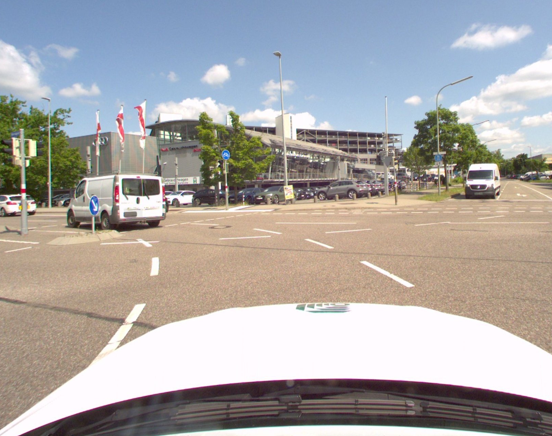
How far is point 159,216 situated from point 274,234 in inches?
184

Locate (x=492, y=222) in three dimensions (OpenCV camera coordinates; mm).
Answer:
(7315, 172, 10382)

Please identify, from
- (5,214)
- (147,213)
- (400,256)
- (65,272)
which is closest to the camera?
(400,256)

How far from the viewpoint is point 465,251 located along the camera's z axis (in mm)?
6485

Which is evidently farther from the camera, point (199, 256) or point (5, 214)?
point (5, 214)

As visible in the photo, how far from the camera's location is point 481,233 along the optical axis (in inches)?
332

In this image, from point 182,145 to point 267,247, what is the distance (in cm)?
4694

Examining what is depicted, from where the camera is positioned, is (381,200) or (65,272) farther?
(381,200)

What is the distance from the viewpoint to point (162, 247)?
29.8ft

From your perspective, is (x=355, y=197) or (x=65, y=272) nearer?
(x=65, y=272)

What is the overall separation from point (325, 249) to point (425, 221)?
5.81m

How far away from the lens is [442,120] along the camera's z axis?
88.3 ft

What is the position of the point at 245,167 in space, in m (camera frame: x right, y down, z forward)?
(-1.98, -3.50, 22.96)

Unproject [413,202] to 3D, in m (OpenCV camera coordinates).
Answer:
(9.35, -0.99, 21.36)

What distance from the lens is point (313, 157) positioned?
178ft

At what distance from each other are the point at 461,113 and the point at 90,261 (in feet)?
93.9

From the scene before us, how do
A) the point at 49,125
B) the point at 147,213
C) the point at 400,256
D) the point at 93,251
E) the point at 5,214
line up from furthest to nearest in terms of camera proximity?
the point at 49,125 → the point at 5,214 → the point at 147,213 → the point at 93,251 → the point at 400,256

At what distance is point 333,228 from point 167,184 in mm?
6352

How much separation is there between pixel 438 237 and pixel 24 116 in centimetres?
4581

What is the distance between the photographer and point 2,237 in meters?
13.0

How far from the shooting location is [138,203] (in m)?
11.9

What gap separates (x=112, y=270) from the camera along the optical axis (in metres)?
7.08

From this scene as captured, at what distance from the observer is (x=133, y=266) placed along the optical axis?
7.26 meters
